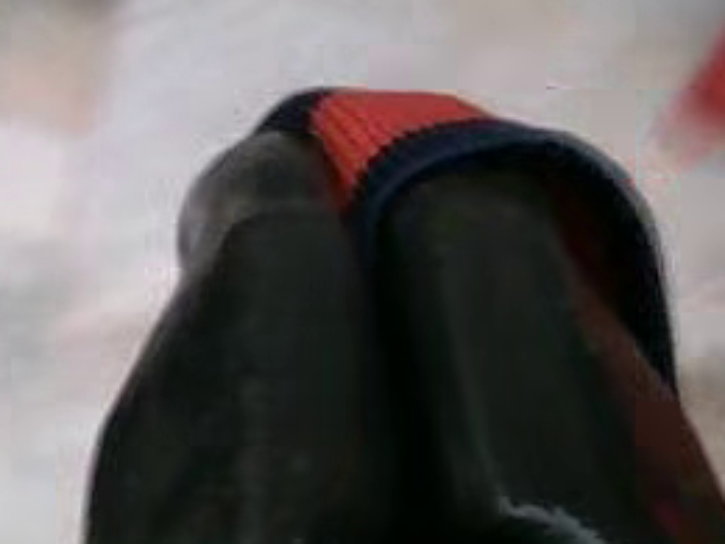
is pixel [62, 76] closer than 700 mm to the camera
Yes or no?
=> No.
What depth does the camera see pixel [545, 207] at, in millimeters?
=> The camera is 76 mm from pixel [545, 207].
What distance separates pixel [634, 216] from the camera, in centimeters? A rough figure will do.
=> 9 cm from the camera.
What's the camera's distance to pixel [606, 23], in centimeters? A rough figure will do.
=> Close to 101 cm.
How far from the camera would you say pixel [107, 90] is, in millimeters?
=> 990 mm or so.
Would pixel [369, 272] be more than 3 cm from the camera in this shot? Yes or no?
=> Yes.
